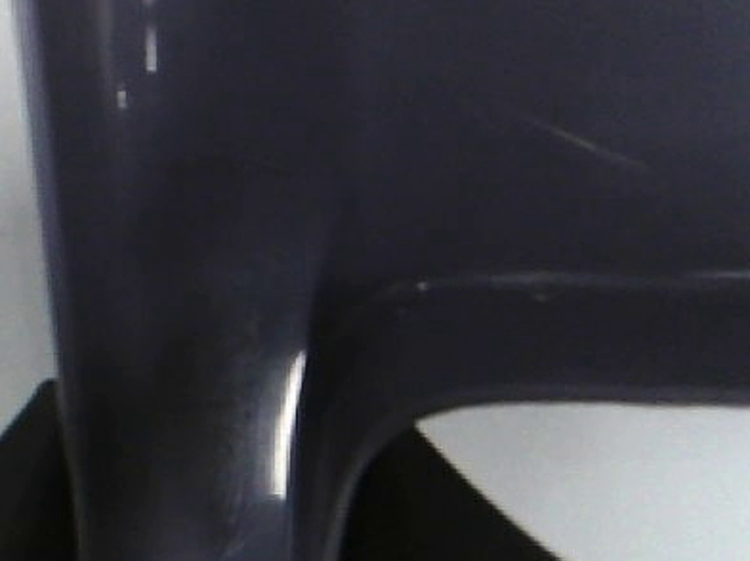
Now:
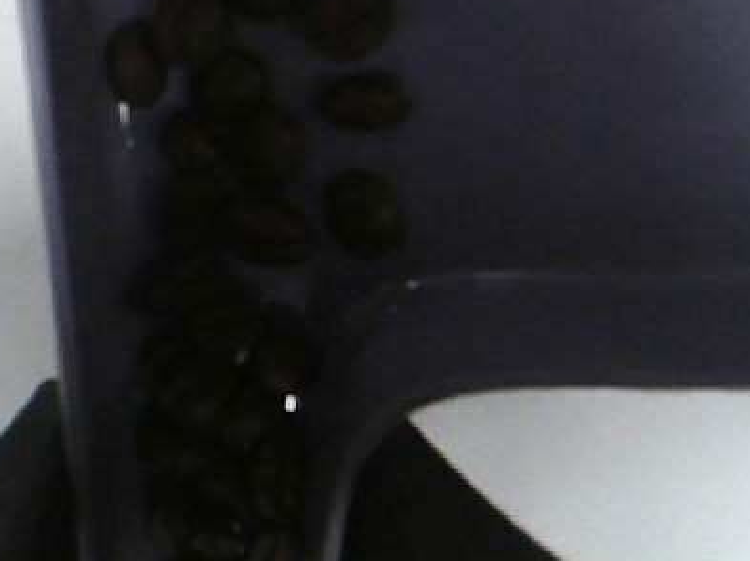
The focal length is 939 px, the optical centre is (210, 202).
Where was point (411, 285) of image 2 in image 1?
moved
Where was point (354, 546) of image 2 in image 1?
on the gripper
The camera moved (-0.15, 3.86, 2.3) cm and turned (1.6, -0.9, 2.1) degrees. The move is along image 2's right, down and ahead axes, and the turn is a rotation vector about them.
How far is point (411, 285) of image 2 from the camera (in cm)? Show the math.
In image 1: it moved, so can't triangulate
Depth ≈ 11.9 cm
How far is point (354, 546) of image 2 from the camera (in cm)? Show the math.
In image 1: it moves with the camera, so can't triangulate
Depth ≈ 10.4 cm
